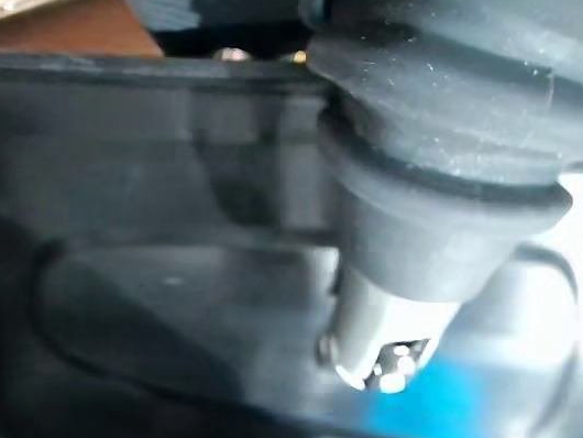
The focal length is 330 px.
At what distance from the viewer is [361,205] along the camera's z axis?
0.068 m

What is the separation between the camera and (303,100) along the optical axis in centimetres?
10.0

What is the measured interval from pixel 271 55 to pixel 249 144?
1.24 inches

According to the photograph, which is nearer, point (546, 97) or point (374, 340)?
point (546, 97)

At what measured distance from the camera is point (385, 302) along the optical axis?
80 millimetres

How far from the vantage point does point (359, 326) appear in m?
0.088

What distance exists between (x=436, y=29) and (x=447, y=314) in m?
0.061

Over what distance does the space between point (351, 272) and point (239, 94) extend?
65 mm

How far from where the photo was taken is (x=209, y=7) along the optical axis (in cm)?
10.8

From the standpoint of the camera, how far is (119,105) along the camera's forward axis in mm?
124

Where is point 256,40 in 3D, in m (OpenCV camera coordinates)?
(-0.012, -0.061, 0.115)

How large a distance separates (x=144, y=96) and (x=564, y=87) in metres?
0.117

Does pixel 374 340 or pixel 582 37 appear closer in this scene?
pixel 582 37

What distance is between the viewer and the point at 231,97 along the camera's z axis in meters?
0.105

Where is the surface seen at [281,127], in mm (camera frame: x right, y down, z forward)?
(-4, -30, 111)

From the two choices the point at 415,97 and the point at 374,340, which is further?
the point at 374,340

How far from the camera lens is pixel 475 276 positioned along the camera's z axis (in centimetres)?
6.8

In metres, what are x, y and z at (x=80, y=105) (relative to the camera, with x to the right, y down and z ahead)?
(-0.078, -0.042, 0.123)

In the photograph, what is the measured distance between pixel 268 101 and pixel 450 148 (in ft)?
0.199

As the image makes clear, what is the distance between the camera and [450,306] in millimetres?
76
